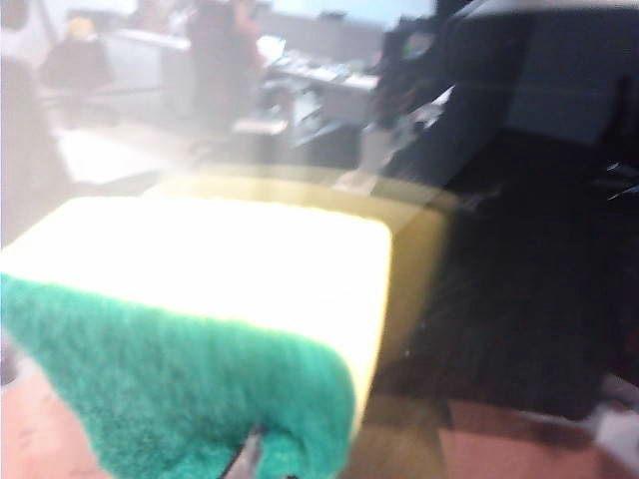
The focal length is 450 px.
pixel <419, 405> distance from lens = 24.5 inches.
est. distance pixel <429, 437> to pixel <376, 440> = 2.8 inches.
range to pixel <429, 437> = 22.7 inches.
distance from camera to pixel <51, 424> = 20.5 inches.
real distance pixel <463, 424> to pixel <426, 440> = 2.6 inches.
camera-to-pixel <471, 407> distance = 25.0 inches.
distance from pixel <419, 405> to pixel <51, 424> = 17.9 inches.
